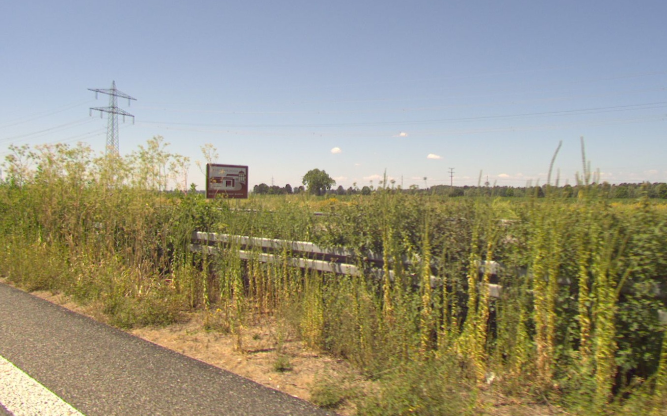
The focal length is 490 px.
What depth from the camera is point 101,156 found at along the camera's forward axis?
329 inches

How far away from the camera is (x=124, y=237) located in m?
7.66

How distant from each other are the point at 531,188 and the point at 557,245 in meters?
0.43

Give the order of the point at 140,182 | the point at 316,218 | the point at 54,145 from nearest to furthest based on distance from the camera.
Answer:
the point at 316,218
the point at 140,182
the point at 54,145

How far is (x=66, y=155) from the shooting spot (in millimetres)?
8023

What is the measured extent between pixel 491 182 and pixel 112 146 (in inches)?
261

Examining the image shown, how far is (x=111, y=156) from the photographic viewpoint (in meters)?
8.38

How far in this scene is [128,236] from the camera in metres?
7.75

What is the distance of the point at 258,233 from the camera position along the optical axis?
6.47 metres

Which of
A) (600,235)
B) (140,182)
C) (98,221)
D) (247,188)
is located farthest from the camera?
(247,188)

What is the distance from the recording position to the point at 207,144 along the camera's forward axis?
747 centimetres

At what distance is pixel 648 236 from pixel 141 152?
578cm

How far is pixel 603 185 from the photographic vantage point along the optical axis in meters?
3.46

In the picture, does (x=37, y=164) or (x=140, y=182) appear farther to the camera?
(x=37, y=164)

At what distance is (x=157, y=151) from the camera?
687cm

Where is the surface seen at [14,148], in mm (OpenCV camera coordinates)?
(-6160, -1112, 9264)

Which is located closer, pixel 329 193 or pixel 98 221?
pixel 329 193

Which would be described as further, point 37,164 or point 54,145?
point 37,164

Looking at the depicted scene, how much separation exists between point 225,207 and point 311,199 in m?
1.60

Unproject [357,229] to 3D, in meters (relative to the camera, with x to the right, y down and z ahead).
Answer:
(0.26, 0.23, 5.58)

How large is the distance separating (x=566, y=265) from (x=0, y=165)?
10.0m

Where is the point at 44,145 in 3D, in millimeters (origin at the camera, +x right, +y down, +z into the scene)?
(-5202, -1104, 8668)

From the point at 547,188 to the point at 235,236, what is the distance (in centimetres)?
495
